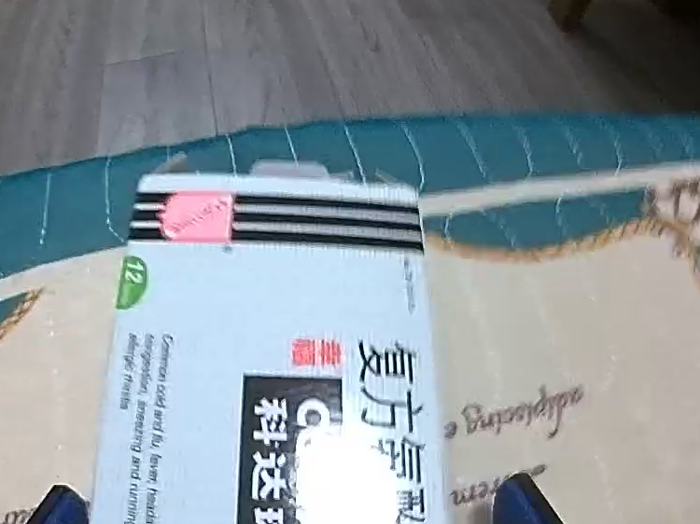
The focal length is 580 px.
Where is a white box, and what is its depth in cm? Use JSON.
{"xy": [269, 513], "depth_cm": 10.4}
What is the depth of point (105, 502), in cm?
10.4
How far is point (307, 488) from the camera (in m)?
0.106
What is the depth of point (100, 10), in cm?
62.2
